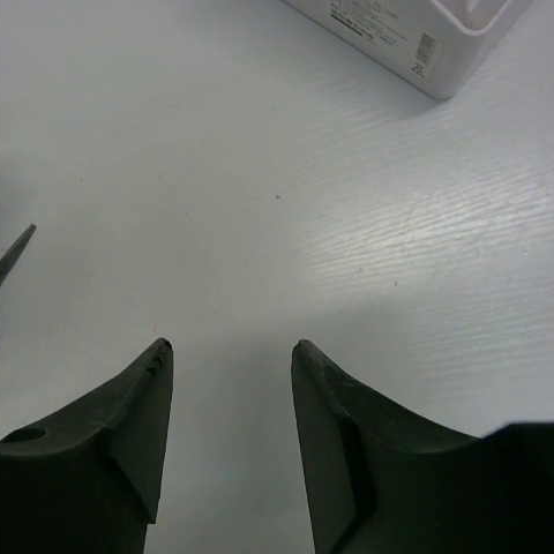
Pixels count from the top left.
The arm's lateral step to align the jaws with the white stepped plastic organiser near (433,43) is 9 cm to the right.
Counting only the direction the gripper points, the white stepped plastic organiser is ahead of the jaw tips by 13 cm.
